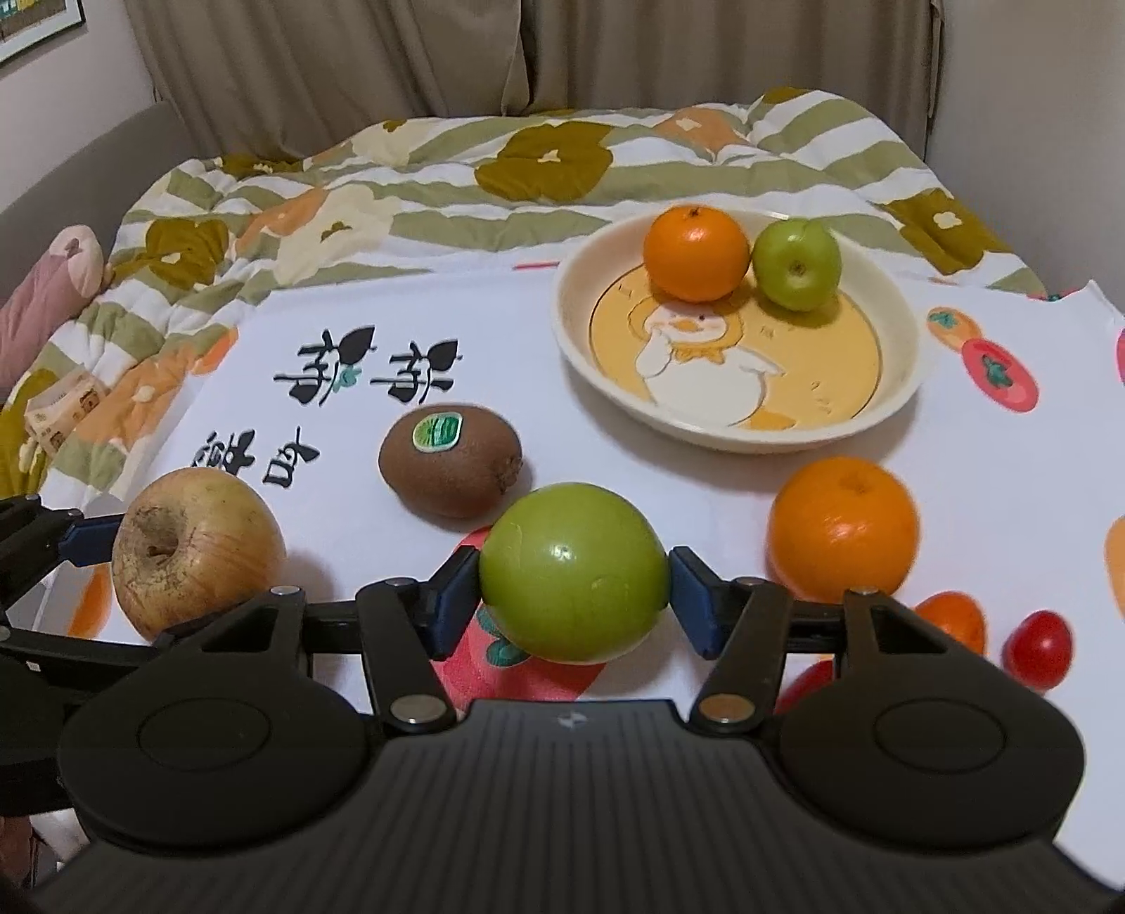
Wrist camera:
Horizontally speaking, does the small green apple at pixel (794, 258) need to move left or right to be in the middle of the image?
left

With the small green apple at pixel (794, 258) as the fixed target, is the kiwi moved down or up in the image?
up

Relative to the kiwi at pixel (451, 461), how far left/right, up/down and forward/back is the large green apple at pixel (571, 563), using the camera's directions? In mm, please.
right 47 / down 20 / back 81

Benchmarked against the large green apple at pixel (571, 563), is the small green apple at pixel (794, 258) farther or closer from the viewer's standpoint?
farther

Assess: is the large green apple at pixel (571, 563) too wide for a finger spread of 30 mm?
yep

